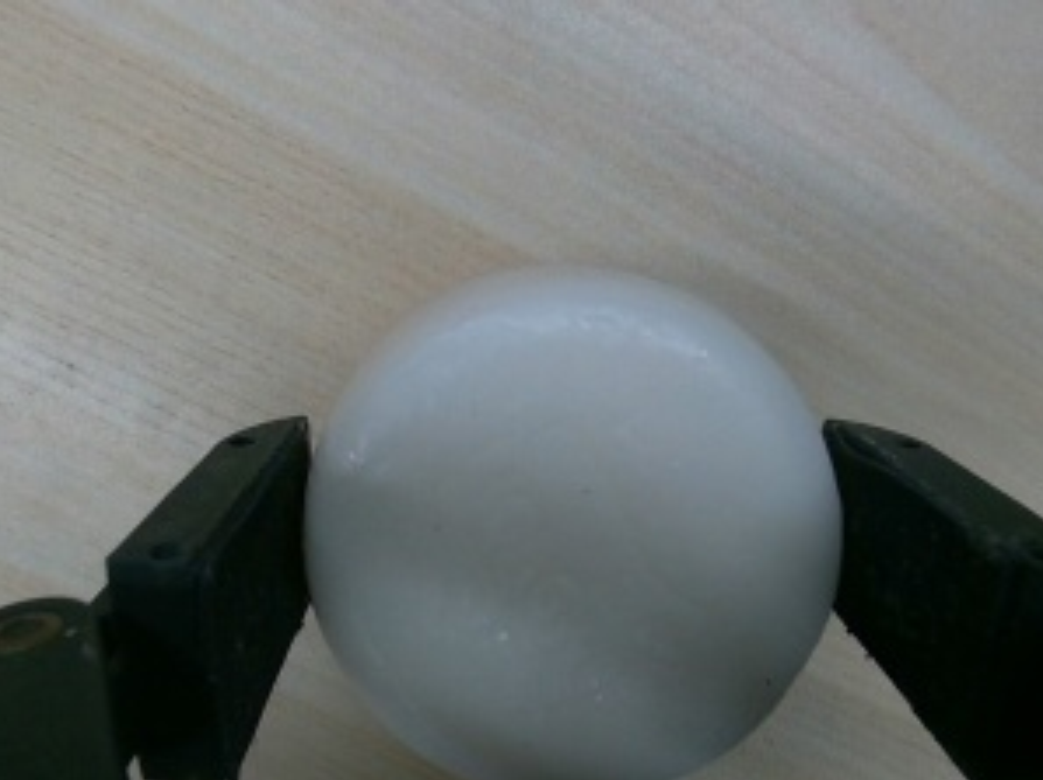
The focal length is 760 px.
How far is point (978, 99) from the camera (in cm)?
11.2
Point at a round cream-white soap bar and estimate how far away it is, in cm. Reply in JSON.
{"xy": [575, 515], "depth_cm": 7.5}
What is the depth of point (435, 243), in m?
0.113
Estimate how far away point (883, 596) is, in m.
0.081
